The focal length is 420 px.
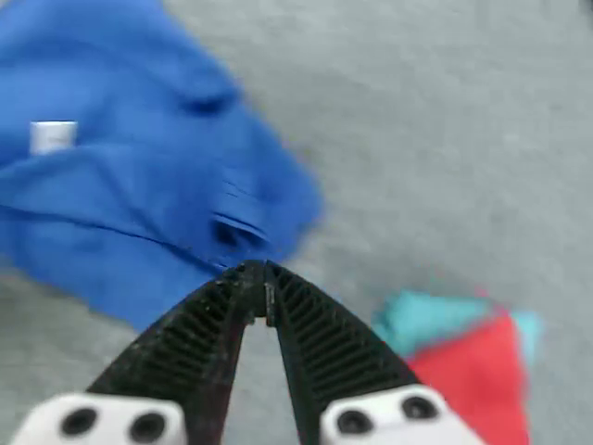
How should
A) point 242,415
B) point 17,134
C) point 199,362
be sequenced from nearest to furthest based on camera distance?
point 199,362, point 17,134, point 242,415

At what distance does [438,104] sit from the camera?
10.92 inches

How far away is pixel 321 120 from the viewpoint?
10.25 inches

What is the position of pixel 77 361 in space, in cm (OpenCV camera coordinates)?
(-12.5, 8.4, 24.7)

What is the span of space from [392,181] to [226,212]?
0.110 meters

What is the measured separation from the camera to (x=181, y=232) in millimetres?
245

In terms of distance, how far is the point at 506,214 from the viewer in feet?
0.987

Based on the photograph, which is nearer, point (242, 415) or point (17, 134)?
point (17, 134)

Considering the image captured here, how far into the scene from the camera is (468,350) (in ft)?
0.842

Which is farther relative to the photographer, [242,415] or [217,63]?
[242,415]

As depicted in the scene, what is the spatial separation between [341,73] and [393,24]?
46mm

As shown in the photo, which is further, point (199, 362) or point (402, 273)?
point (402, 273)

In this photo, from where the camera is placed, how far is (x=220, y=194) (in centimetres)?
25.0

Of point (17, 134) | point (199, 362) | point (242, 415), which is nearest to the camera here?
point (199, 362)

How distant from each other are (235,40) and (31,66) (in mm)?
109

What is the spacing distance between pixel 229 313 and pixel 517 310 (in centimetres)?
28.0

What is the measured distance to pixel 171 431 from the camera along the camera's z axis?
7.2 centimetres

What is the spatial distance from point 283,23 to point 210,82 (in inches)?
2.23

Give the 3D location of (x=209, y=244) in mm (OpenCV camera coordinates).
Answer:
(-49, 16, 252)

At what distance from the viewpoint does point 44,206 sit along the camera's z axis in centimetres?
22.8

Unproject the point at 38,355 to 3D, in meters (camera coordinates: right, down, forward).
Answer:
(-0.145, 0.079, 0.242)

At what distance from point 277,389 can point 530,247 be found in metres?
0.208

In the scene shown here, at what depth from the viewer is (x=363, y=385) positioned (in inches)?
3.39
